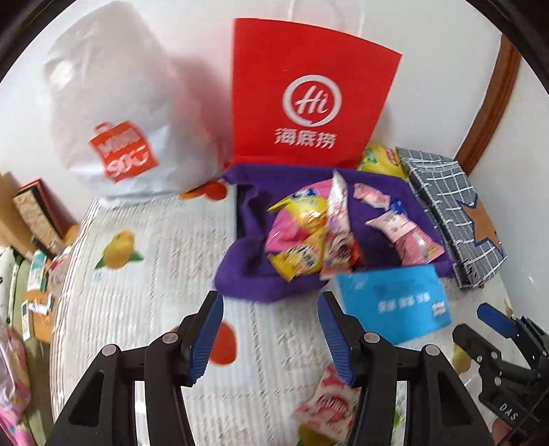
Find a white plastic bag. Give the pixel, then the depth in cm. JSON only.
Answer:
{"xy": [118, 112], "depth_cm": 18.1}

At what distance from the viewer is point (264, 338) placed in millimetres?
209

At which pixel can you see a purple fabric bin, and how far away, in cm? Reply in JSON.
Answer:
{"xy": [238, 274], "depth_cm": 21.5}

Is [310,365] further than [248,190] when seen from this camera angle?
No

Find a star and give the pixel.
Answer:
(481, 221)

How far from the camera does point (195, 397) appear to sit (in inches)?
6.07

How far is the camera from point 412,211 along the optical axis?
13.45 inches

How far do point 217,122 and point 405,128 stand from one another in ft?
1.420

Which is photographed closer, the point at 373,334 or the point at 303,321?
the point at 373,334

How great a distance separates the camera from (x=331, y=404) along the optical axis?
0.151 meters

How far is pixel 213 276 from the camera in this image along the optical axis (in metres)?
0.249

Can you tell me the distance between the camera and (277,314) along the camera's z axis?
0.227 m

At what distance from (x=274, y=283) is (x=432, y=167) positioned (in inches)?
18.72

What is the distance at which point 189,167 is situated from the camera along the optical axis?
29.9cm

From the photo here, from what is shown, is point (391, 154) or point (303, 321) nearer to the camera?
point (303, 321)

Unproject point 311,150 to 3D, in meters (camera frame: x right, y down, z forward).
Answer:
(0.061, -0.119, 0.337)

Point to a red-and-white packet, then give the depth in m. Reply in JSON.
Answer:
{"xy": [327, 405], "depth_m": 0.150}

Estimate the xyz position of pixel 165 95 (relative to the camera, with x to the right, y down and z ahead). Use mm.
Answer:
(-127, -154, 201)

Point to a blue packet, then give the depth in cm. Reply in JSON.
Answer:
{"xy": [391, 303], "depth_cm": 18.5}

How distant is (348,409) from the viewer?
0.148 m

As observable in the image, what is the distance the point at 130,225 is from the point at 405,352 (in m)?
0.355

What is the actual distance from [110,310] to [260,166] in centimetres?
30.5

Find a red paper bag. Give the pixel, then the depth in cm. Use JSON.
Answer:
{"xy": [310, 91], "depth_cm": 25.8}
